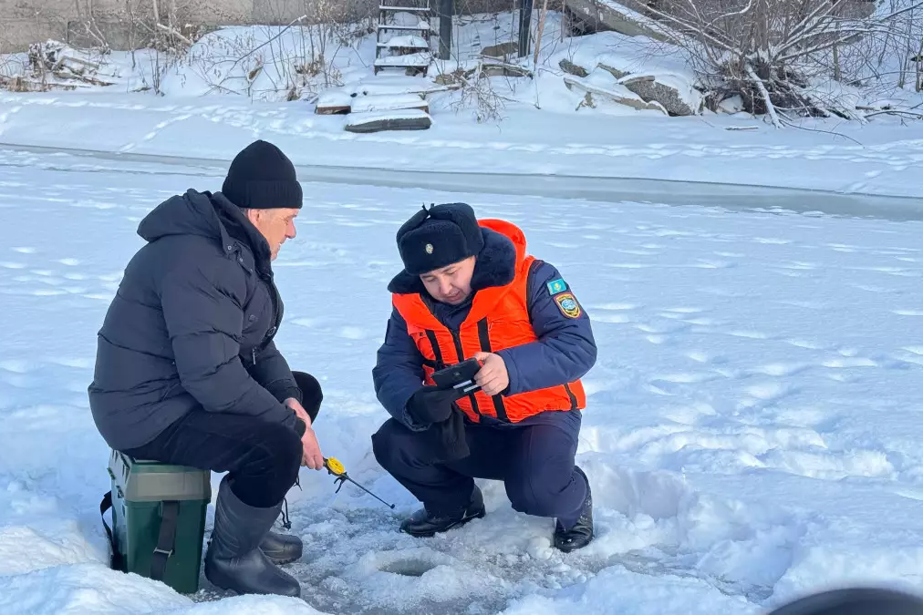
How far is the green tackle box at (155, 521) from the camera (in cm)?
266.0
